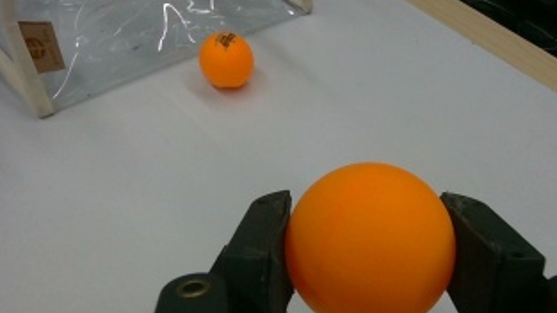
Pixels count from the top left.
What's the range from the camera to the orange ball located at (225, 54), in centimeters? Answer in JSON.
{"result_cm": 27.2}
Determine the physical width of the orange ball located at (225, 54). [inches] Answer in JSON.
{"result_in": 1.5}
